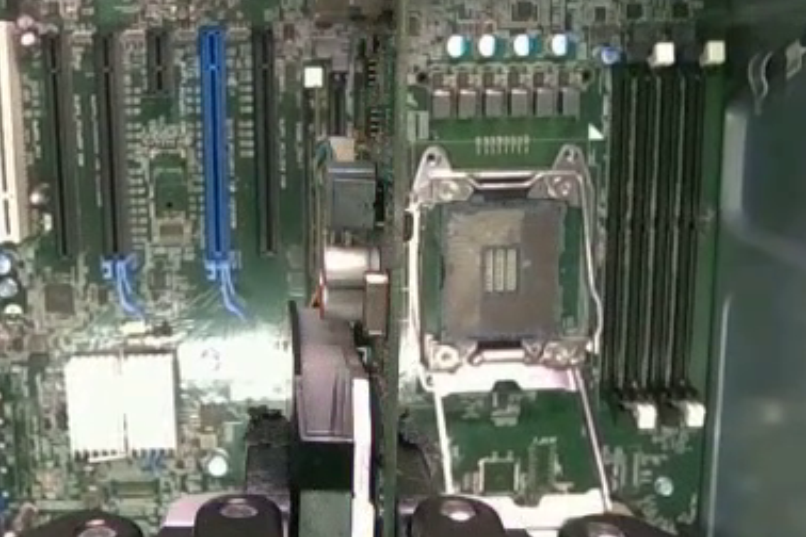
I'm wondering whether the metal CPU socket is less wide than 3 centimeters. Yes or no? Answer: No.
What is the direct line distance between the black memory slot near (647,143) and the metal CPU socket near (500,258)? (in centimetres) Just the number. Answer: 7.5
